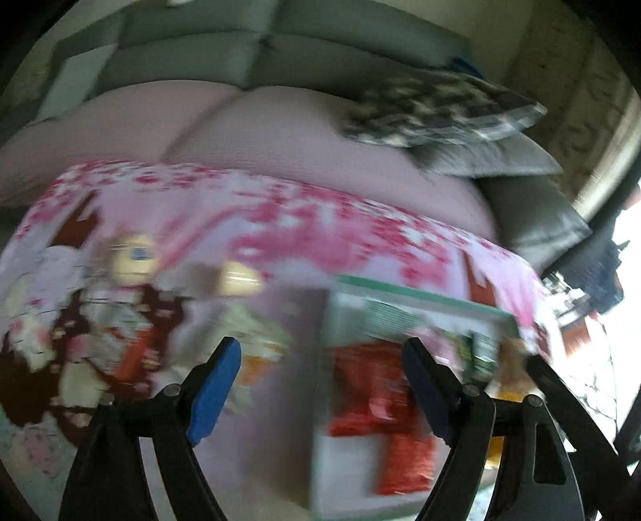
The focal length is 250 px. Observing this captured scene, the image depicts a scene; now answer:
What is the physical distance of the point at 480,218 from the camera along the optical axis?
1.502ft

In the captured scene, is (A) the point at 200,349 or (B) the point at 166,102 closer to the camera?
(A) the point at 200,349

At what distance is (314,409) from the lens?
0.20 metres

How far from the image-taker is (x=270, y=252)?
270 mm

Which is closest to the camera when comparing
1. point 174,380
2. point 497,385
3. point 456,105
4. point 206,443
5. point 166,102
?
point 206,443

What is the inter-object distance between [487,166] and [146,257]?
2.110 feet

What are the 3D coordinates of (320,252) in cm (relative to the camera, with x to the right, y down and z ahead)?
(0.2, -2.7, 28.6)

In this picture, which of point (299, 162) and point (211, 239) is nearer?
point (211, 239)

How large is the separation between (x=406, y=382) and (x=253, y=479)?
0.15 m

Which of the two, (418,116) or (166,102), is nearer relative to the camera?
(418,116)

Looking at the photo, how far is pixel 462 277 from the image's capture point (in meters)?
0.33

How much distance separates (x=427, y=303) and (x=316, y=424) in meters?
0.18

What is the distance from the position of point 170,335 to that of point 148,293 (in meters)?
0.05

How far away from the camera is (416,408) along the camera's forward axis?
175 millimetres

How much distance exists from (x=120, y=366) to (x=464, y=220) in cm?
58.3

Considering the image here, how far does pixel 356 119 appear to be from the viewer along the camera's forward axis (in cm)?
44.0

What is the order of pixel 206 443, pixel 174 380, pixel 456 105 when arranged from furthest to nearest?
pixel 456 105, pixel 174 380, pixel 206 443

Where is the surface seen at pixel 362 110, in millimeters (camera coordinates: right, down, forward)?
(93, -356, 438)

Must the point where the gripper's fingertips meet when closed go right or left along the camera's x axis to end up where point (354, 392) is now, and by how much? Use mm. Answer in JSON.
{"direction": "right", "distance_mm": 27}

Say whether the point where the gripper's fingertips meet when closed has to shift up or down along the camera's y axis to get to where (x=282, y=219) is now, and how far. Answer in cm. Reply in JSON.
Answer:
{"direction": "up", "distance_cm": 10.6}

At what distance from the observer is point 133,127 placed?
375 millimetres

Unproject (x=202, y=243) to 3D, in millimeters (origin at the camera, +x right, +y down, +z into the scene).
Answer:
(-132, -37, 254)

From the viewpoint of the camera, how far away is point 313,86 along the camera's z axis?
66.0 cm

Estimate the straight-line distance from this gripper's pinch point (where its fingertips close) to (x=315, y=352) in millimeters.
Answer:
100

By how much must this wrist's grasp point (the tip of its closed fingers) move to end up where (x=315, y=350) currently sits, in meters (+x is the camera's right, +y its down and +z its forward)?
(-0.003, 0.035, 0.095)

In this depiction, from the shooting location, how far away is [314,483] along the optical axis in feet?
0.48
